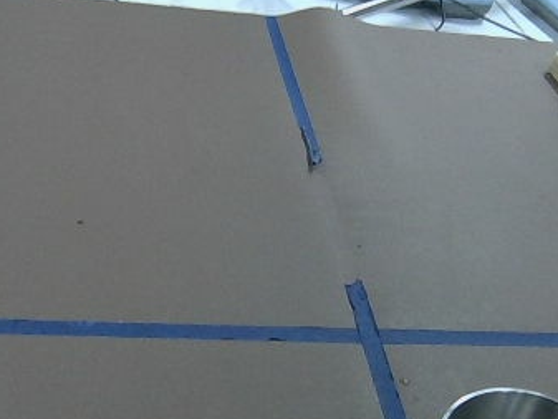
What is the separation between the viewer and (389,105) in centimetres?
58.8

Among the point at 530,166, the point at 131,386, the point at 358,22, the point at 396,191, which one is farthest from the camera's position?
the point at 358,22

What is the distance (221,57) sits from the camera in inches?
24.08

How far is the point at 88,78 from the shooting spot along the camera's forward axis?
55.0 centimetres

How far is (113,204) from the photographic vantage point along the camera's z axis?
16.92 inches

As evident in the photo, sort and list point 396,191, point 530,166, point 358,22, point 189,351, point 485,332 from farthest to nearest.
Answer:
point 358,22
point 530,166
point 396,191
point 485,332
point 189,351

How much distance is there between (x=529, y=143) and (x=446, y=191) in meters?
0.112

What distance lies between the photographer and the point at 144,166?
467mm

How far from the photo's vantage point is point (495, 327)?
1.295 ft

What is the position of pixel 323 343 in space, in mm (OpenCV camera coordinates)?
(21, 64, 364)

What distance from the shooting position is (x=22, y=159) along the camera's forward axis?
1.486 feet

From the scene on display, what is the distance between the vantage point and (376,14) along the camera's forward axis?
983 mm

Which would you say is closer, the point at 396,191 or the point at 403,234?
the point at 403,234

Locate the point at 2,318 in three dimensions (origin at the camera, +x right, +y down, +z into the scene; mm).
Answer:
(-126, 50, 344)

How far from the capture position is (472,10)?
1050 millimetres

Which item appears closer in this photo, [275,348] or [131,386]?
[131,386]

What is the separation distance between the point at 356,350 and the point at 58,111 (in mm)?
264

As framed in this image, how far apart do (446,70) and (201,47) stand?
0.668ft

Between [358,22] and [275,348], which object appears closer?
[275,348]

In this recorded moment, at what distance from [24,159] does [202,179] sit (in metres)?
0.106

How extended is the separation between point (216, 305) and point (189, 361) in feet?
0.136

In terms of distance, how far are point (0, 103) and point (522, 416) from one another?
0.411 metres

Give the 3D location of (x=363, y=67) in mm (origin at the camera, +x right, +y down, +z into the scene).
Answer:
(68, -114, 637)
